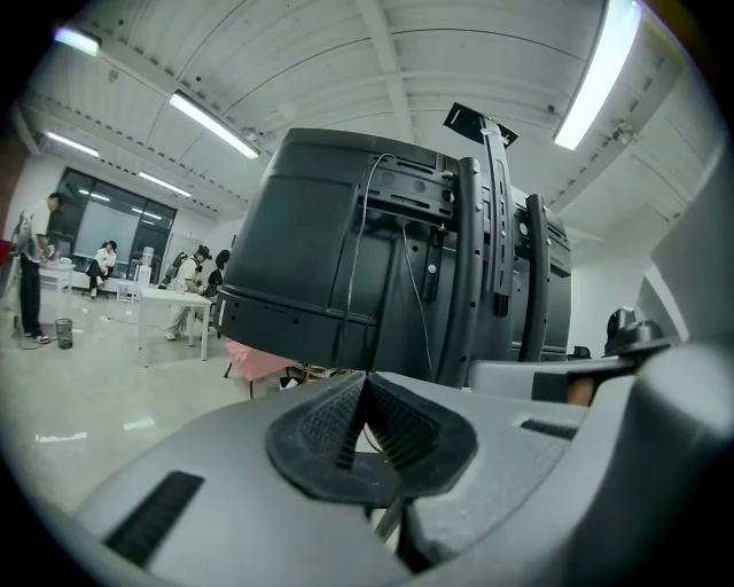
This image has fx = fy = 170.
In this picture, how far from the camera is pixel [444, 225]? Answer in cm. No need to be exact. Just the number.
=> 33
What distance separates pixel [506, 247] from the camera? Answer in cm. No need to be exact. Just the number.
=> 32
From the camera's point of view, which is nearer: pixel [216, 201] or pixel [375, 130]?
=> pixel [375, 130]
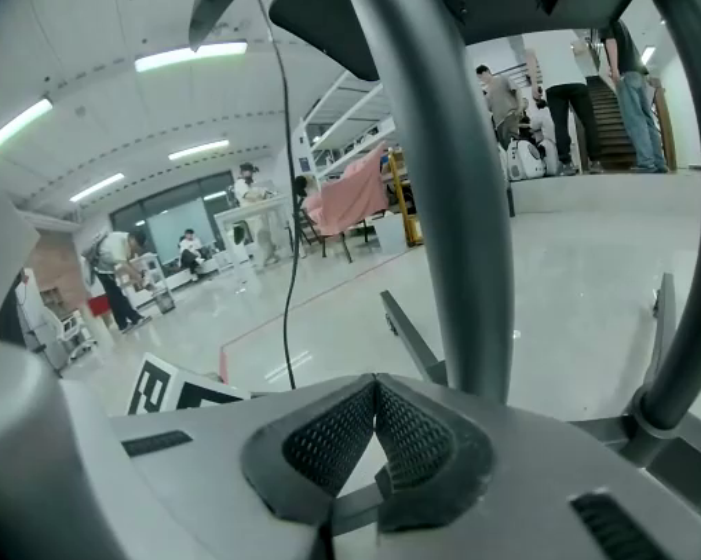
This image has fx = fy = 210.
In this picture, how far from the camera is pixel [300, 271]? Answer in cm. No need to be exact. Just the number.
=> 184
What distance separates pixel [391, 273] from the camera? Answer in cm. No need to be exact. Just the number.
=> 108
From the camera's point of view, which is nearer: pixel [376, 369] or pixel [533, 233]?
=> pixel [376, 369]
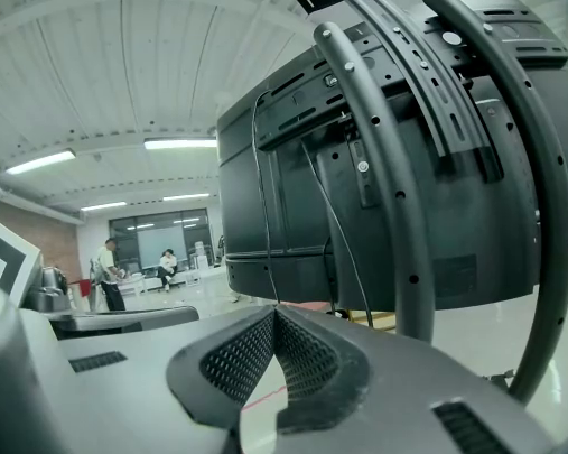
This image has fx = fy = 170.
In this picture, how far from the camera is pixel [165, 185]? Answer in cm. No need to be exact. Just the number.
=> 367
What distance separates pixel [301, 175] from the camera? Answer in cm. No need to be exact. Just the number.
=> 37
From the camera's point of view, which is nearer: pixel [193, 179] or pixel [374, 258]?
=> pixel [374, 258]
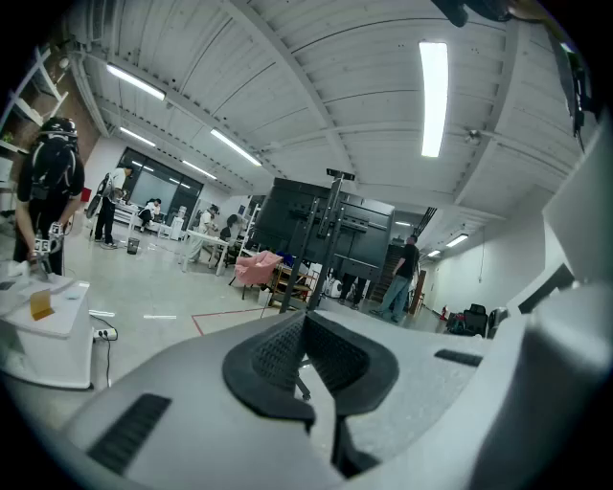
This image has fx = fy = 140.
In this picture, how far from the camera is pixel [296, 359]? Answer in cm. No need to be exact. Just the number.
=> 9
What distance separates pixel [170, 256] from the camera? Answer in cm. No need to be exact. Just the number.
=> 272
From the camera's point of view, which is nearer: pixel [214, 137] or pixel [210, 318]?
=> pixel [210, 318]
